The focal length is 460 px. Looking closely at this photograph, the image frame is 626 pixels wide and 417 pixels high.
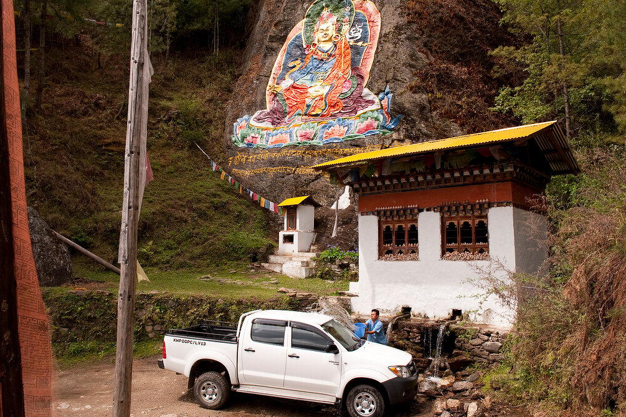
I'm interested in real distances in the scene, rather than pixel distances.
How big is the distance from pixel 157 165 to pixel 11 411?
23833 millimetres

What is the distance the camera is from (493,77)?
25.4 meters

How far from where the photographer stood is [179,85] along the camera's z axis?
1274 inches

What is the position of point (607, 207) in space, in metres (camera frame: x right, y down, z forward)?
(5.15, -0.01, 8.10)

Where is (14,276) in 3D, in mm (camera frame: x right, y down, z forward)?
(-1752, 398, 2684)

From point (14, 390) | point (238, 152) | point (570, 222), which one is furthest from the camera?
point (238, 152)

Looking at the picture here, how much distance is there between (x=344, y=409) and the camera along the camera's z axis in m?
7.98

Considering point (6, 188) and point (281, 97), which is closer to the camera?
point (6, 188)

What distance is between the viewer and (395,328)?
1127 centimetres

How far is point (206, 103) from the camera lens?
30.9 m

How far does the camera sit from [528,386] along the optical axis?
763 cm

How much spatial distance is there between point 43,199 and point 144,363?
1096cm

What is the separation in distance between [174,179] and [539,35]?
18368 millimetres

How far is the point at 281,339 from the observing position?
7.86 meters

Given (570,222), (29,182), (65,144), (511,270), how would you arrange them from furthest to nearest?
(65,144) > (29,182) > (511,270) > (570,222)

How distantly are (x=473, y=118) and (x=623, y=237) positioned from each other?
16.9 m

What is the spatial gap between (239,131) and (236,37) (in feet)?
42.8

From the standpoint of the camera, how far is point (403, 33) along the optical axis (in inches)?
992

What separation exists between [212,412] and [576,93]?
16948 mm

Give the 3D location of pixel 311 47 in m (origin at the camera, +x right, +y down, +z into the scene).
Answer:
(-0.08, -9.61, 27.32)

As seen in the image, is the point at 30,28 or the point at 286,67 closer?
the point at 30,28

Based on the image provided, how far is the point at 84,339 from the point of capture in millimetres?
11672

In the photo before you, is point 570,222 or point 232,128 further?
point 232,128
